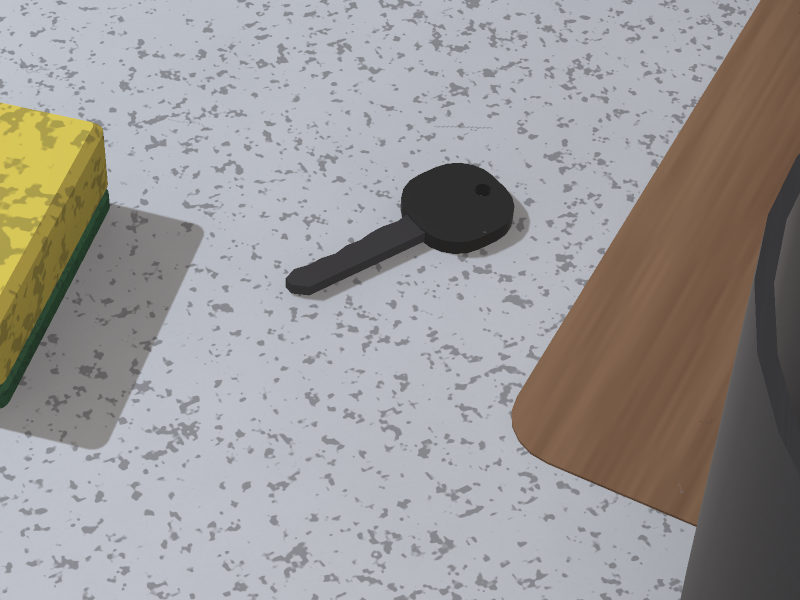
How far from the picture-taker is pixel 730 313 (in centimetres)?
41.6

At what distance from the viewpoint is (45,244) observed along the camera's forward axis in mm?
390

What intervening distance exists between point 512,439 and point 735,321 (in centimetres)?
6.0

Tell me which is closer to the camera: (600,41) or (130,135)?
(130,135)

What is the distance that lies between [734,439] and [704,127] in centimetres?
17.1

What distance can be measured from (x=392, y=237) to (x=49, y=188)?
76 mm

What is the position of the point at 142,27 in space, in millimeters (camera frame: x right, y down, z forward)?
(-63, -67, 472)

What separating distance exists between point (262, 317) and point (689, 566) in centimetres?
11.3

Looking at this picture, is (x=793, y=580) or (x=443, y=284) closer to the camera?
(x=793, y=580)

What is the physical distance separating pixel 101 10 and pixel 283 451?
14.5 cm

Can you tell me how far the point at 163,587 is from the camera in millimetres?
362

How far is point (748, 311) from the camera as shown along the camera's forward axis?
0.295 m

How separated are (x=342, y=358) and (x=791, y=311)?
4.00 inches

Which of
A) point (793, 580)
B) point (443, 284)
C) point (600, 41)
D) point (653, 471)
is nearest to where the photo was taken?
point (793, 580)

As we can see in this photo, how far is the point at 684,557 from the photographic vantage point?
0.373m

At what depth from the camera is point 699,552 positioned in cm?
33.1

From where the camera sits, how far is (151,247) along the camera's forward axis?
42.2 centimetres

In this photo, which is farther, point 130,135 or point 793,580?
point 130,135

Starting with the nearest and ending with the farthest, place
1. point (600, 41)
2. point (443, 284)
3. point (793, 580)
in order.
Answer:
point (793, 580), point (443, 284), point (600, 41)

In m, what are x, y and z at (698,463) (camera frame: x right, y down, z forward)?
(0.060, 0.033, 0.388)

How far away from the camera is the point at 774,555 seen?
0.281 meters

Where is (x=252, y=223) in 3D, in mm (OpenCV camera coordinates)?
(-33, -17, 428)

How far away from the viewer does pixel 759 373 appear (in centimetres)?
28.0
